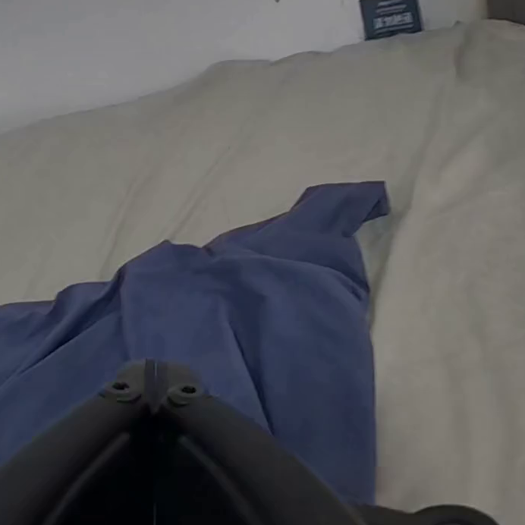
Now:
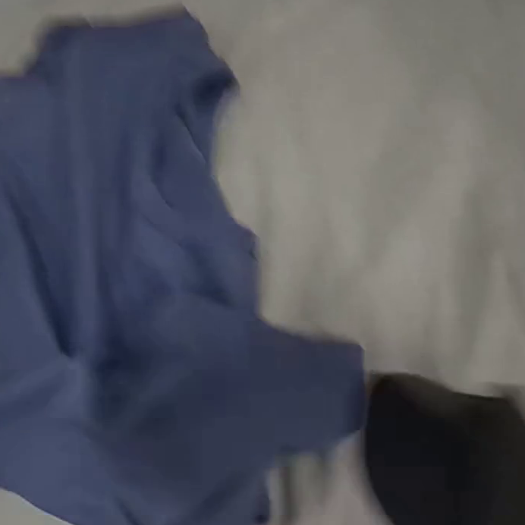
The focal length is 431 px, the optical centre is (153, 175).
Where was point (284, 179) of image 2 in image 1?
[469, 379]
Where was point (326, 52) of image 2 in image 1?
[487, 235]
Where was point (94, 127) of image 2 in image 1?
[270, 307]
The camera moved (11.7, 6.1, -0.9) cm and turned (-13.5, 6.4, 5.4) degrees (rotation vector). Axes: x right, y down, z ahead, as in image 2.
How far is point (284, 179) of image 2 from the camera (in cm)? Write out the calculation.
Same point in image 1: (469, 379)
Lens distortion: too large to triangulate
Depth by eye ≈ 29.1 cm
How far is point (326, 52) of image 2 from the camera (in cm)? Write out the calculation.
Same point in image 1: (487, 235)
Lens distortion: too large to triangulate
Depth by eye ≈ 37.1 cm
